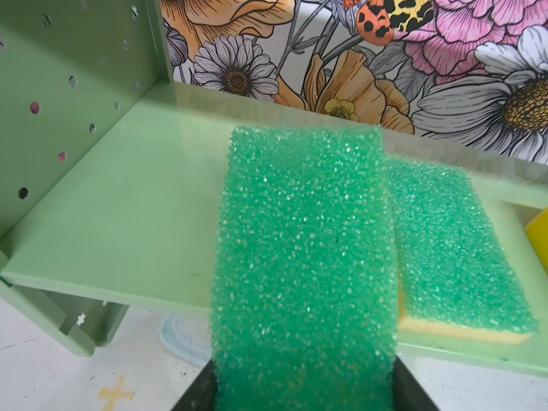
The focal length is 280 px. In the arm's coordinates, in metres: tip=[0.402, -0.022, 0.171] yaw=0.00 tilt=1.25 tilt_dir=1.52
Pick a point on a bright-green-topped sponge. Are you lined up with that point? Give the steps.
Bright-green-topped sponge: at (304, 254)
Where the gripper would land if lowered vertically: (289, 402)
Offset right in the image ≈ -0.004 m
Offset up in the image ≈ 0.025 m
Image right, in the arm's axes = (cos(yaw), sin(yaw)) = (cos(0.00), sin(0.00)) = (1.000, 0.000)
Image up, in the arm's axes = (-sin(yaw), cos(yaw)) = (0.000, 1.000)
Move = offset right × image right + offset up × image up = -0.004 × (1.000, 0.000) + 0.025 × (0.000, 1.000) = (-0.004, 0.025) m
Target = tip + move = (0.402, -0.022) + (-0.004, 0.025) = (0.398, 0.003) m
Distance to move = √((-0.004)² + 0.025²) = 0.025 m
Lined up (within 0.02 m)? 0.025 ≥ 0.02, so no
